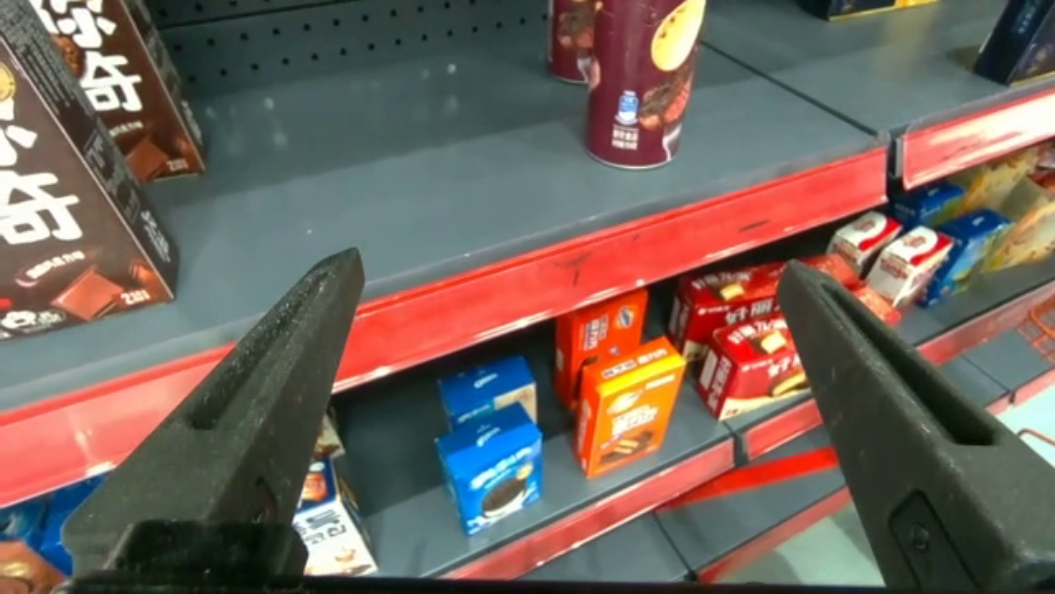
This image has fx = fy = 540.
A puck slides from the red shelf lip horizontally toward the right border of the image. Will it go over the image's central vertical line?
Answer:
No.
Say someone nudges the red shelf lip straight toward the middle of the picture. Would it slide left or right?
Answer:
Left.
